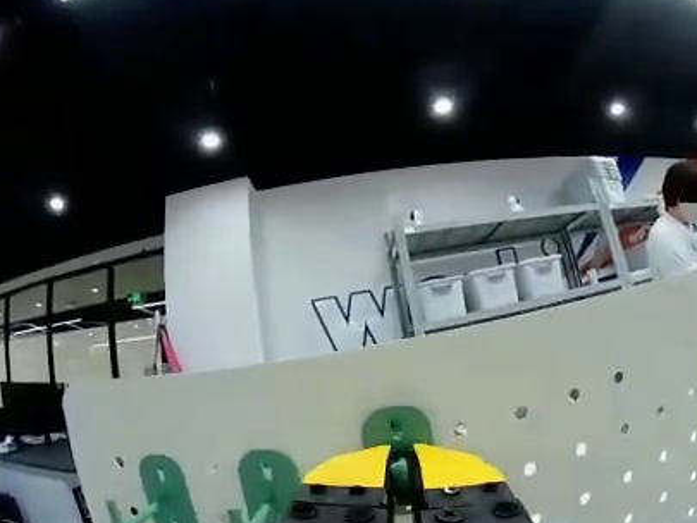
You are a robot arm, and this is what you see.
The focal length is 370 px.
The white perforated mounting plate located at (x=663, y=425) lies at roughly 4 inches from the camera.
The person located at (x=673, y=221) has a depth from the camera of 43 inches.
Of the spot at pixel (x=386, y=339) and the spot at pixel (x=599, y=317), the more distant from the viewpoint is the spot at pixel (x=386, y=339).
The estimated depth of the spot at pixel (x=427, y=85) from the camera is 96 inches.
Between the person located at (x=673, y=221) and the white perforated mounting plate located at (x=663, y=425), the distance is 63 inches.
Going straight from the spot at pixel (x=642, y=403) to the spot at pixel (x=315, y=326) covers 99 inches.
